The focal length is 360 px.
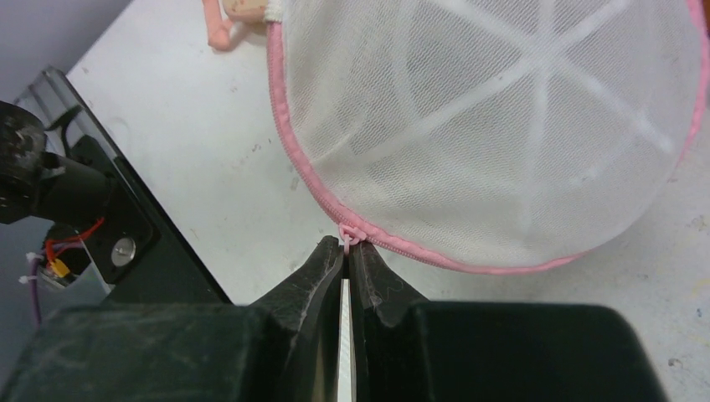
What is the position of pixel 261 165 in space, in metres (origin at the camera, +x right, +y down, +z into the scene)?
(-0.084, -0.033, 0.338)

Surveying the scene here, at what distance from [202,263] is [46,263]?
201mm

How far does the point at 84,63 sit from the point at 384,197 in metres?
0.574

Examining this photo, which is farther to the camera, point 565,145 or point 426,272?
point 426,272

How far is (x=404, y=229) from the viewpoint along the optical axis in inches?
5.54

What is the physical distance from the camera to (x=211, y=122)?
380 mm

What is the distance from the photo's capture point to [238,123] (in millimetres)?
365

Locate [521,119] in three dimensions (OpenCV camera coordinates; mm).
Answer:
(59, -28, 127)

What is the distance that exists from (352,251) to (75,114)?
512 millimetres

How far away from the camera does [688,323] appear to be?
198mm

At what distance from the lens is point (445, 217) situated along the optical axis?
0.454 feet

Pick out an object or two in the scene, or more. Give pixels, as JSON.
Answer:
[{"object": "zipper", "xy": [293, 142]}]

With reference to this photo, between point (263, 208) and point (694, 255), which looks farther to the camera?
point (263, 208)

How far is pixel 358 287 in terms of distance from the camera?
93 millimetres

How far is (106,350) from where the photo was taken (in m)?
0.031

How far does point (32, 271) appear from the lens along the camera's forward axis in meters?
0.393

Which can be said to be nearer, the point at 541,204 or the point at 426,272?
the point at 541,204

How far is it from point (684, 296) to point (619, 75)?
0.155m
